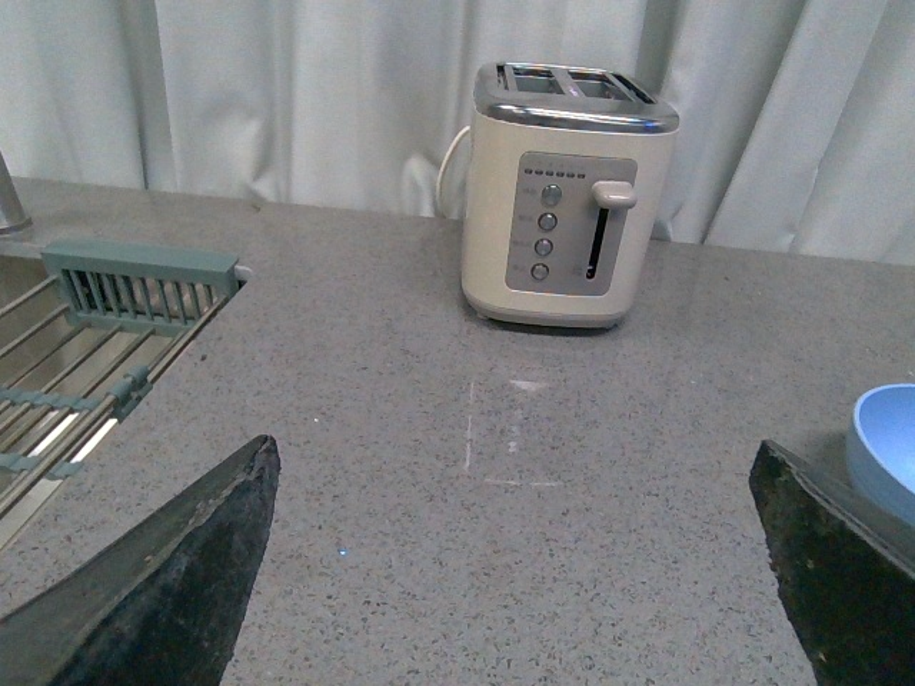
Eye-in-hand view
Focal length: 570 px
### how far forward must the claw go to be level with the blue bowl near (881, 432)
21.9 cm

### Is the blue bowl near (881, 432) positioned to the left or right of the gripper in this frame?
right

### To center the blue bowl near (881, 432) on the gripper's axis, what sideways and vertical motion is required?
right 27.2 cm, down 16.7 cm

